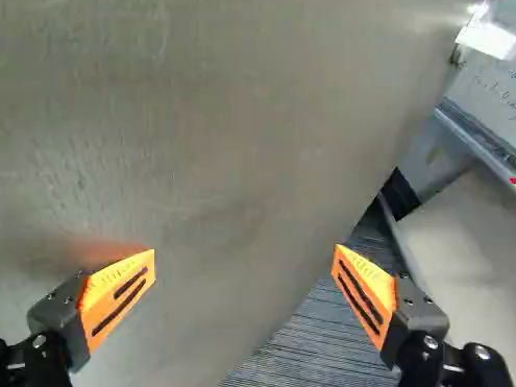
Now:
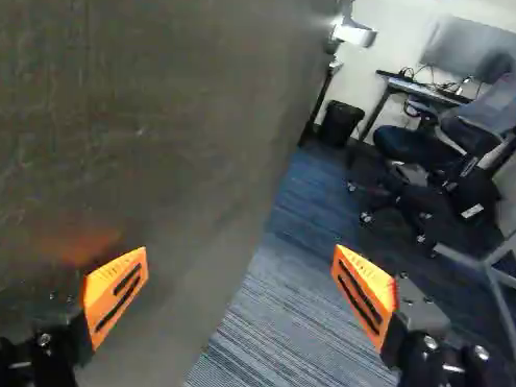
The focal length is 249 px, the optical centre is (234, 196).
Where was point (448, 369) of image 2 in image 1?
on the gripper
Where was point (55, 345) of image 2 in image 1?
on the gripper
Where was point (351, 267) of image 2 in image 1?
on the gripper
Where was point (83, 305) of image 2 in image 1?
on the gripper
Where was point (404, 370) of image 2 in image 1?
on the gripper
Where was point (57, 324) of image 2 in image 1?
on the gripper
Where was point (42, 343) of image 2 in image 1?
on the gripper
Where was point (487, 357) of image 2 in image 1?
on the gripper
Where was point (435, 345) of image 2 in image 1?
on the gripper
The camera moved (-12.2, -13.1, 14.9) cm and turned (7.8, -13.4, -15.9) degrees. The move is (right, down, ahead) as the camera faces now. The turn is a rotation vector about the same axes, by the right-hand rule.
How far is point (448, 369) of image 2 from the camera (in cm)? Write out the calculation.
Same point in image 1: it moves with the camera, so can't triangulate
Depth by eye ≈ 9.9 cm
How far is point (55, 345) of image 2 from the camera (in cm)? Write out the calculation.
Same point in image 1: it moves with the camera, so can't triangulate
Depth by eye ≈ 10.1 cm
